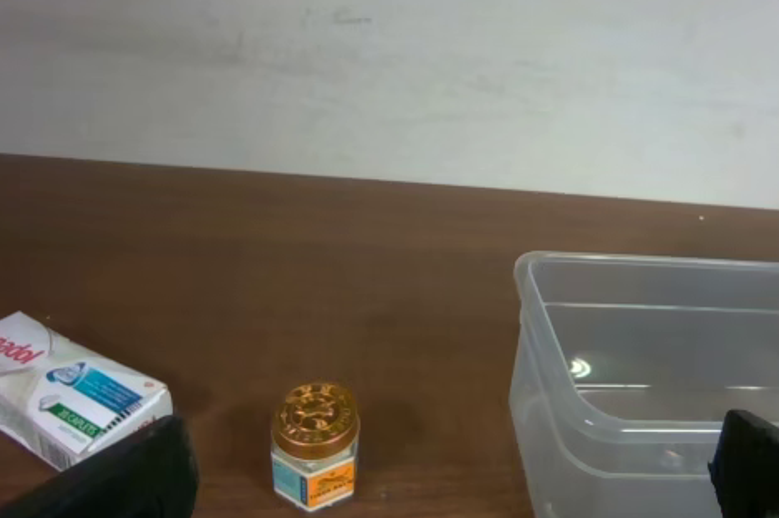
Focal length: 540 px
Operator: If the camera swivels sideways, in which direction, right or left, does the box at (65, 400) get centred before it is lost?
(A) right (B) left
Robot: B
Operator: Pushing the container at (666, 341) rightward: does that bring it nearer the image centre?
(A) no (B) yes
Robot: A
